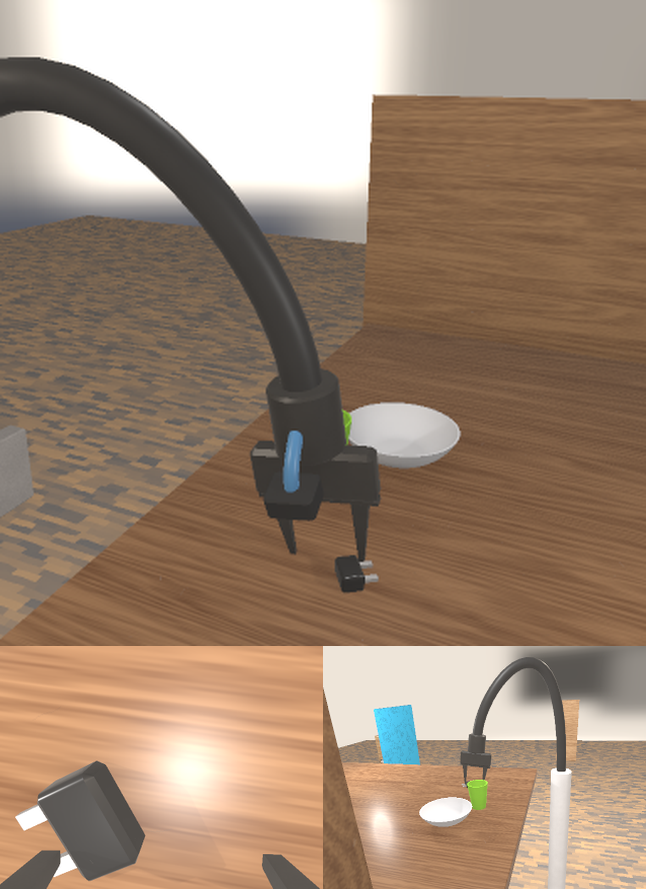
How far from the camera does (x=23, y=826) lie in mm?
126

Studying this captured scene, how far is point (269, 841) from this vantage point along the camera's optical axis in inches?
4.98

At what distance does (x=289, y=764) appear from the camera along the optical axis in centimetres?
11.6

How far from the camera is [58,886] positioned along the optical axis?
0.480ft

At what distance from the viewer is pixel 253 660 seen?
10.7 centimetres

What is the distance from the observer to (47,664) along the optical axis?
0.12 m

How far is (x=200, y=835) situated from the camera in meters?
0.13

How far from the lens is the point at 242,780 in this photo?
0.396 ft

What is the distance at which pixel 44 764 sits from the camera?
0.424ft

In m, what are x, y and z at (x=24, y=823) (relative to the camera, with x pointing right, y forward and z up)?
(-0.052, 0.125, -0.021)

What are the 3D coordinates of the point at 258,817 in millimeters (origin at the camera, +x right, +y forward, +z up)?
(36, 124, -19)

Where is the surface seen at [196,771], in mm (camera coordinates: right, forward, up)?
(13, 122, -1)
